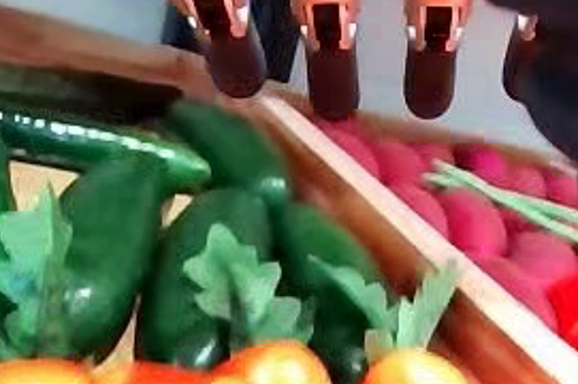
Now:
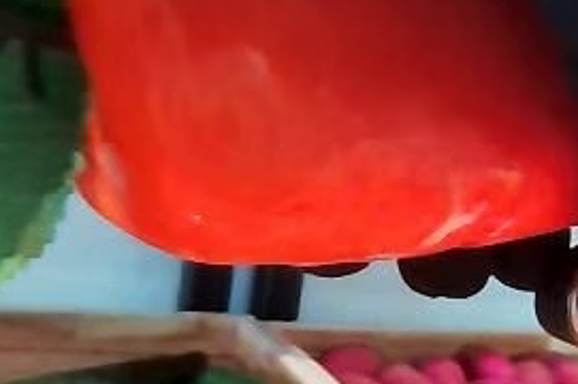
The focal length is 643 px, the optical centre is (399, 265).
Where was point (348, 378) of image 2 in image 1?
[336, 134]
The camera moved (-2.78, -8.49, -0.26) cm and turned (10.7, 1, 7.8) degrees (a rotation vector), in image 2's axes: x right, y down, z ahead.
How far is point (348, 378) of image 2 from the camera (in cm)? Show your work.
Match in image 1: (336, 134)
Lens distortion: small
Corrected for the turn = (336, 134) rotated by (-10.7, -1, -7.8) degrees = (317, 266)
Disparity in y = 266 - 378 = -112 px
Pixels from centre = 266 - 265 = 1 px
Depth = (focal length * move down - pixels from centre * move ahead) / disparity = (643 * (-8.49) - 1 * (-0.26)) / (-112) = (-5459.07 - (-0.26)) / (-112) = -5458.81 / (-112) = 48.7 cm
